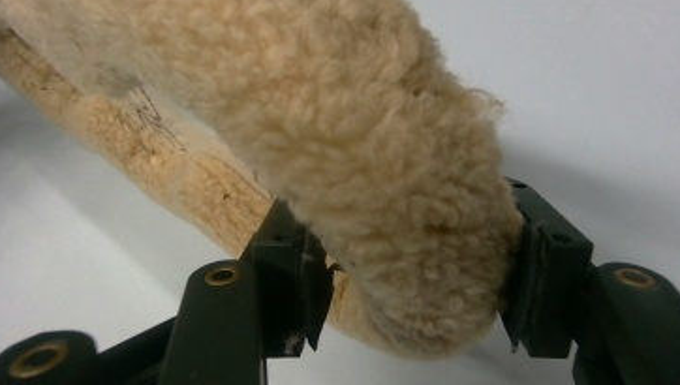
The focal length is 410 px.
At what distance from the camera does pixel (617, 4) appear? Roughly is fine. 18 centimeters
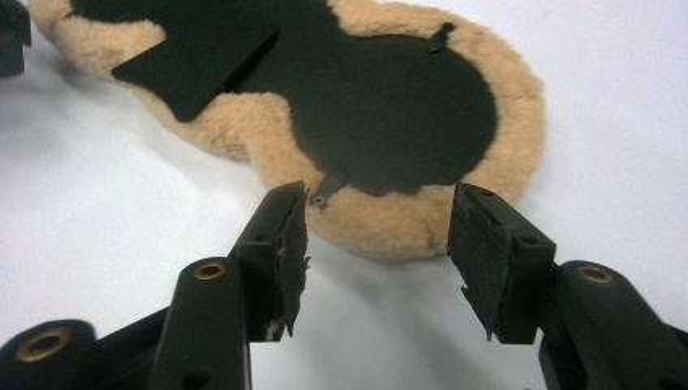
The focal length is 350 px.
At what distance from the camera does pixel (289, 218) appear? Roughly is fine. 8 centimeters
